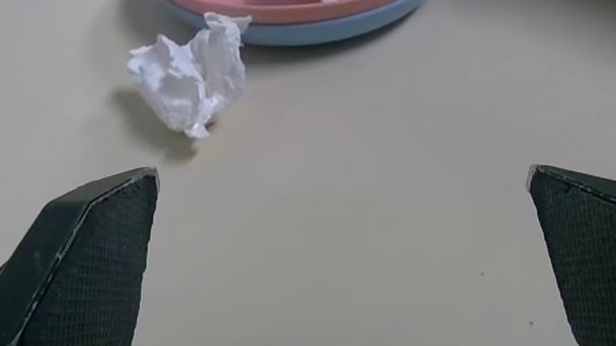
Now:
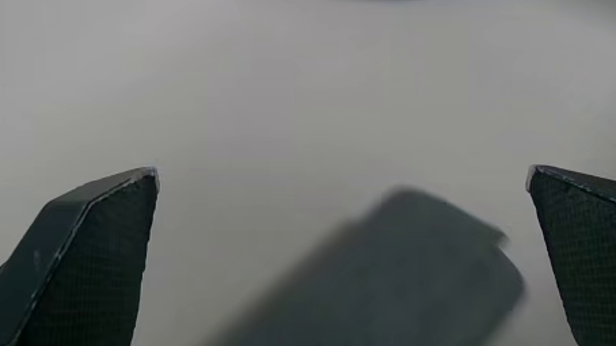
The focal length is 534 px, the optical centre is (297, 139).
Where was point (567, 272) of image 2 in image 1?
on the gripper
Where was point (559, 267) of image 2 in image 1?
on the gripper
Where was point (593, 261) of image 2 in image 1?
on the gripper
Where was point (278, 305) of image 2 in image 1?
out of view
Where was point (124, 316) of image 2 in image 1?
on the gripper
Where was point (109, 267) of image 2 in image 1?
on the gripper
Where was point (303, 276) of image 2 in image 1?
out of view
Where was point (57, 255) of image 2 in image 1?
on the gripper
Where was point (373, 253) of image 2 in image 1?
out of view
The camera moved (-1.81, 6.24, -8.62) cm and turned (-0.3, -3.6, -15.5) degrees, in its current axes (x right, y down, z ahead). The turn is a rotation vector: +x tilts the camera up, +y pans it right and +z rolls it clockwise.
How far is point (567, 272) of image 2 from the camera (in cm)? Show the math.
Same point in image 1: it moves with the camera, so can't triangulate
Depth by eye ≈ 8.8 cm
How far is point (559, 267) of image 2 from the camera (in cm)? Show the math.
Same point in image 1: it moves with the camera, so can't triangulate
Depth by eye ≈ 9.1 cm
